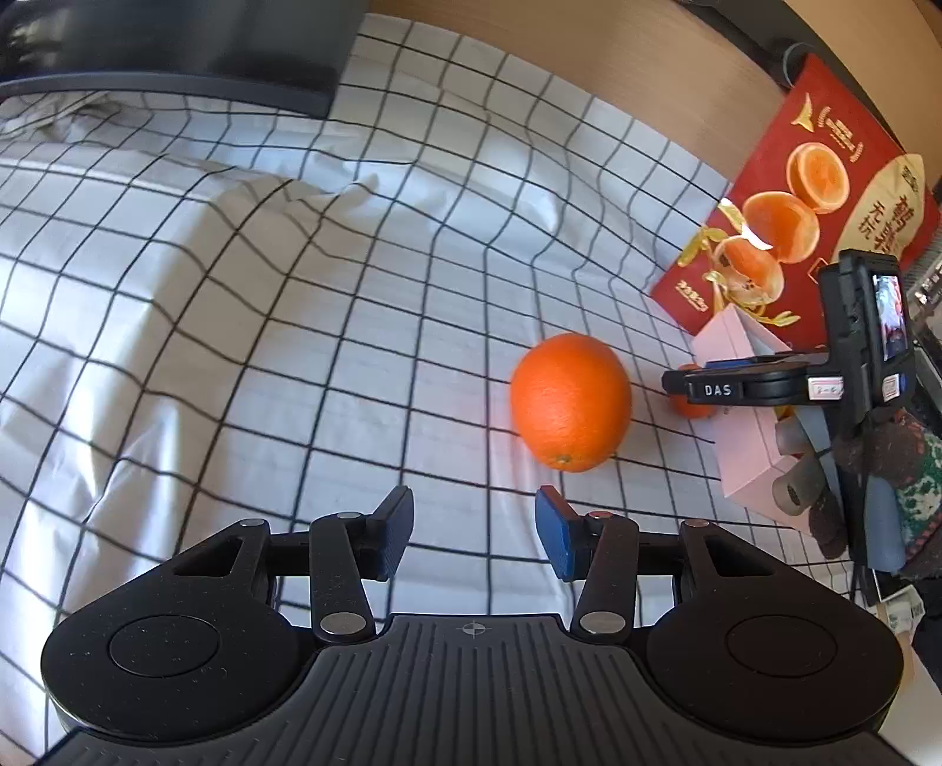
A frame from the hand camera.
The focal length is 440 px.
is the large orange @ [570, 389] thinner than 4 cm across
Answer:
No
between the pink box and the large orange @ [570, 389] which is further from camera
Answer:
pink box
Checking: how far is the cloth @ [269, 314] from my camera right now, in cm? Round it. Leave out the unit.
Answer:
25
